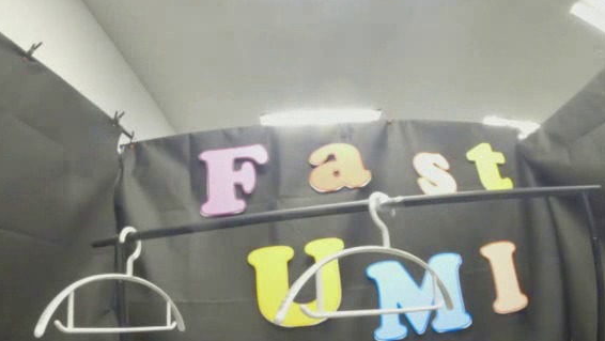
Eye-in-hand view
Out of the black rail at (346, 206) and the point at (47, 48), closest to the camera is the black rail at (346, 206).
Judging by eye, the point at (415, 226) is 1.18 m from the camera.
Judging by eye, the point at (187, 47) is 2.65 m from the camera.
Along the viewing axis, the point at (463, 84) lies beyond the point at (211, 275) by 1.72 m.
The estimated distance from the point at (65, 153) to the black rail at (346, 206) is 1.12 m.
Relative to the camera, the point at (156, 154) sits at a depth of 1.54 m.
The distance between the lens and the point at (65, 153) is 1.10 m.
